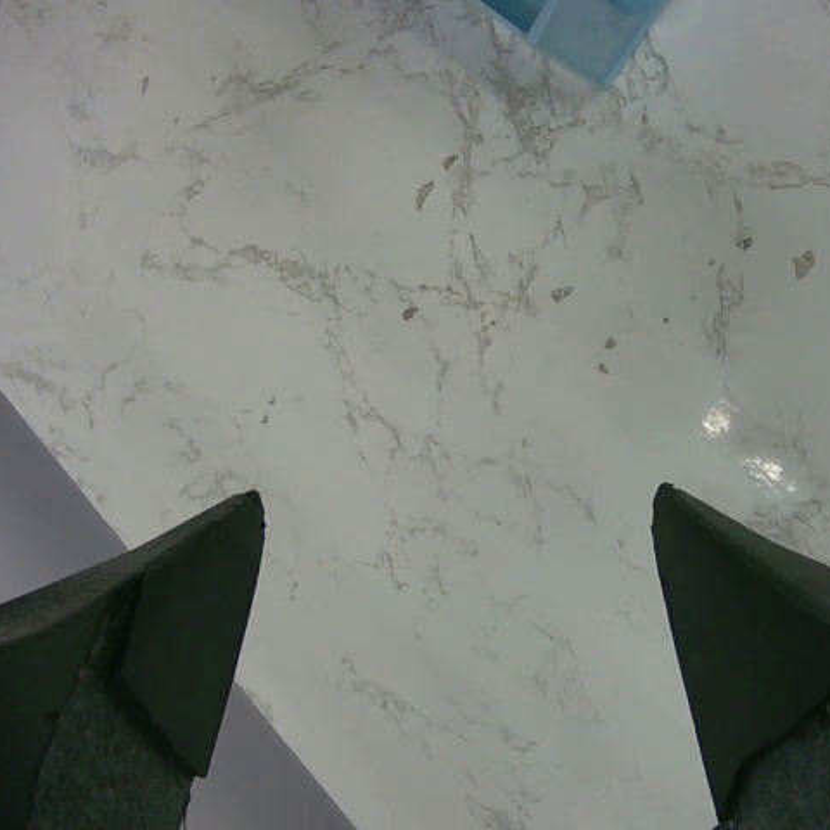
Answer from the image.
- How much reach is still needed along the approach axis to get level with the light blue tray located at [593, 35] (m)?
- 0.201 metres
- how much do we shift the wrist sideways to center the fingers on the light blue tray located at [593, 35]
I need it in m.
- right by 0.053 metres
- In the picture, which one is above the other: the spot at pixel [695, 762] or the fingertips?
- the fingertips
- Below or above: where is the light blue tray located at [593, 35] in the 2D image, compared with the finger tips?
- above
